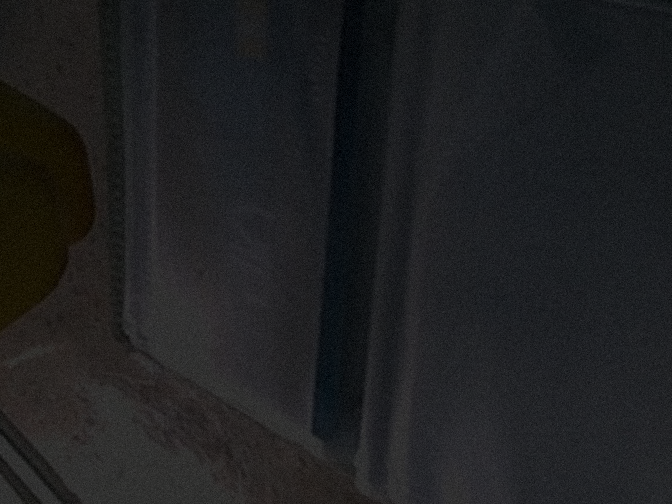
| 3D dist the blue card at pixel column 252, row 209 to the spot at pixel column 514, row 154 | 5.8cm. |
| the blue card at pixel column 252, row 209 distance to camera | 17.5cm. |
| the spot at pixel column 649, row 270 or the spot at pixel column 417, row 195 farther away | The spot at pixel column 417, row 195. |
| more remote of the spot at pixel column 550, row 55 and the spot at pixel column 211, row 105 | The spot at pixel column 211, row 105. |
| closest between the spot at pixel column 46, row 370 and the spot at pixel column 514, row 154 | The spot at pixel column 514, row 154. |
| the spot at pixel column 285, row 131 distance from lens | 16.4cm. |
